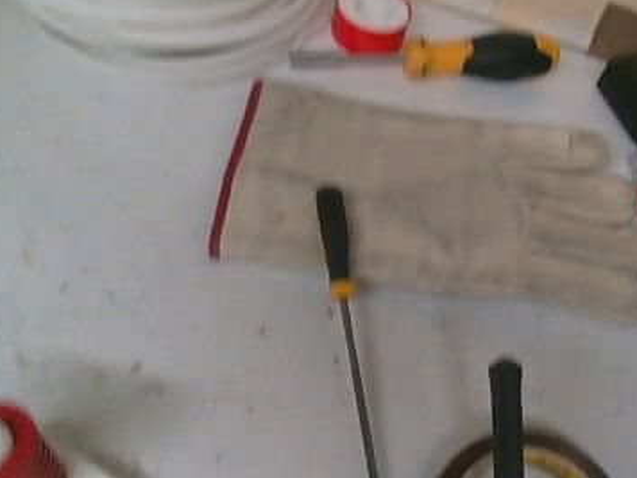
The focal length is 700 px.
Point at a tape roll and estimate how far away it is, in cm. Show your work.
Position in the image: (371, 9)
Endpoints: (333, 16), (410, 16)
Size in the image = 410 - 333 = 77 px
True size ≈ 5.1 cm
Depth = focal length × true size / size in the image = 700 × 5.1 / 77 = 46.4 cm
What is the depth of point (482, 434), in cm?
34.6
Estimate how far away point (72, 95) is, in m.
0.386
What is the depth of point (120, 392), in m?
0.312
